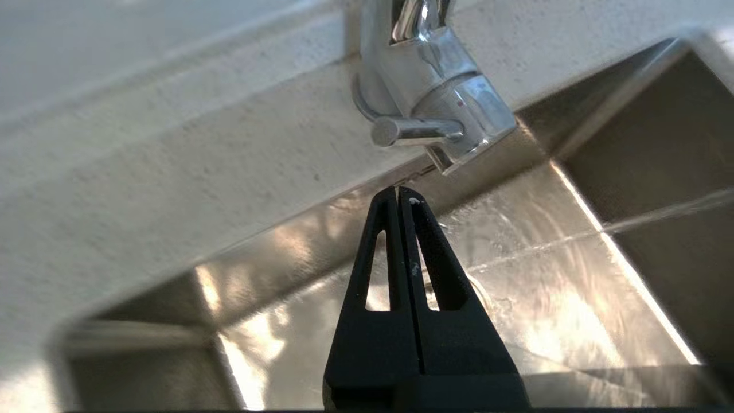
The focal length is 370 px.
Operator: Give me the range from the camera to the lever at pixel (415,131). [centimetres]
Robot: Estimated at 14.7 cm.
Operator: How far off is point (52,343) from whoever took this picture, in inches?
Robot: Its depth is about 8.0 in.
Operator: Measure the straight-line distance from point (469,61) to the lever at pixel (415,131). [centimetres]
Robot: They're about 5.9 cm apart.
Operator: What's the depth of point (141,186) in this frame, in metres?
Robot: Maybe 0.232 m.
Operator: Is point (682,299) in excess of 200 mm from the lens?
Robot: Yes.
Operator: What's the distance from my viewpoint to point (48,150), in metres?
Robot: About 0.213 m.
